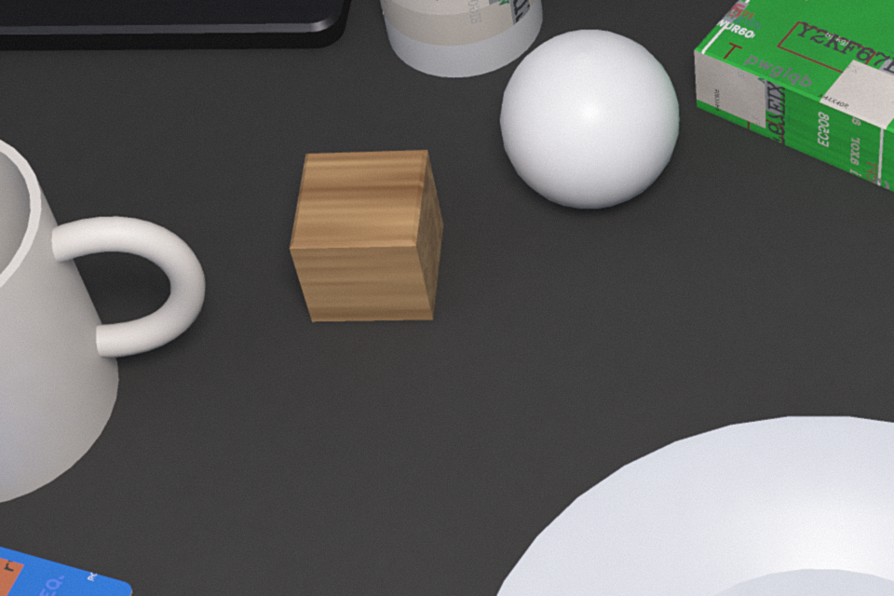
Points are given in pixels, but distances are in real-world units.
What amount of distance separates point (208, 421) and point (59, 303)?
6.3 centimetres

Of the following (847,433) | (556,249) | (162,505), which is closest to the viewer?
(847,433)

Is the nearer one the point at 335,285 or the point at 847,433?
the point at 847,433

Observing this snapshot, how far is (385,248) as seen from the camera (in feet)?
1.864

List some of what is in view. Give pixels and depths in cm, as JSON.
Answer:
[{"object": "mug", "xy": [65, 326], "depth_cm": 55.3}, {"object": "ball", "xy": [589, 119], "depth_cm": 57.3}]

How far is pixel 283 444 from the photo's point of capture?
57.3cm

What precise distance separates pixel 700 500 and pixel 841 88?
0.478 feet

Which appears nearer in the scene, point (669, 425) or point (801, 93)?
point (669, 425)

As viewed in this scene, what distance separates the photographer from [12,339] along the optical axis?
1.746 ft

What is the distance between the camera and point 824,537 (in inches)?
20.53

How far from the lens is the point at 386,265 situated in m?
0.574

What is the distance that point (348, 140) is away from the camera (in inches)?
25.47

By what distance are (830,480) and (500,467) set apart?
3.70 inches

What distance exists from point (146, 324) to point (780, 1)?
225 millimetres

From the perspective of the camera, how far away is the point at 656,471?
20.85 inches

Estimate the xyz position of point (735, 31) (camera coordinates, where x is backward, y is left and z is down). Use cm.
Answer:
(-61.5, -9.1, -8.4)

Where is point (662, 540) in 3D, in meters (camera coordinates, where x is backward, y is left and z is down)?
(-0.523, -0.058, 0.065)

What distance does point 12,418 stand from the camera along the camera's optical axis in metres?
0.550
